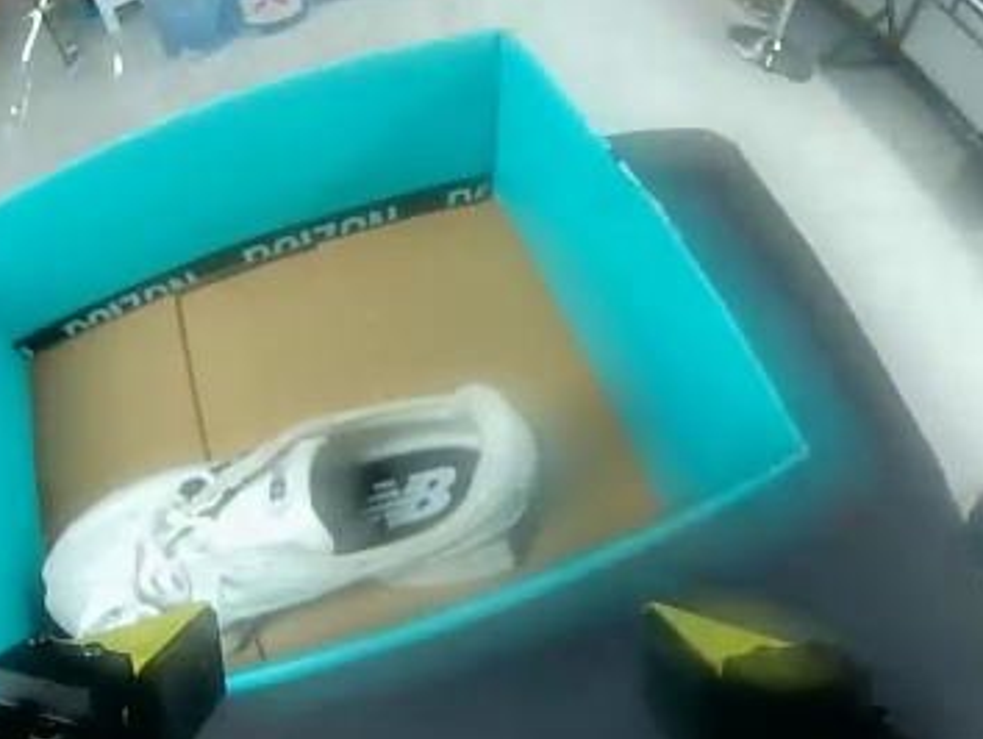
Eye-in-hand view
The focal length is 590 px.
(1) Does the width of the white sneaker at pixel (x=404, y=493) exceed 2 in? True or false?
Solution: True
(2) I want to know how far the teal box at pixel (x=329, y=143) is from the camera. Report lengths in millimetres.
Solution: That's 334 mm.
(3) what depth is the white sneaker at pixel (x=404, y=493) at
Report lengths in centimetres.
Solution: Maybe 29.4 cm.
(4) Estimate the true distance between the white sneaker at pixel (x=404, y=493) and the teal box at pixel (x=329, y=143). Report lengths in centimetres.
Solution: Estimated: 21.5 cm.
